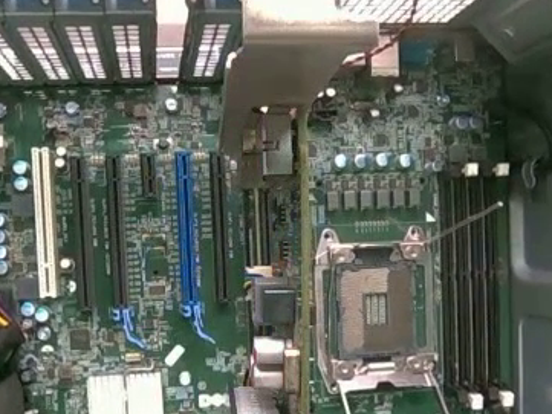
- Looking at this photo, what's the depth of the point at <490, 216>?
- Approx. 0.397 m
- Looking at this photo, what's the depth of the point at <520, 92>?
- Approx. 0.391 m
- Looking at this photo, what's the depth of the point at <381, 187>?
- Approx. 0.386 m
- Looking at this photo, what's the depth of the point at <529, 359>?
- Approx. 0.384 m
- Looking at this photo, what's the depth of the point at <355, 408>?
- Approx. 0.375 m
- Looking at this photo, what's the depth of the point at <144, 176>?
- Approx. 0.354 m
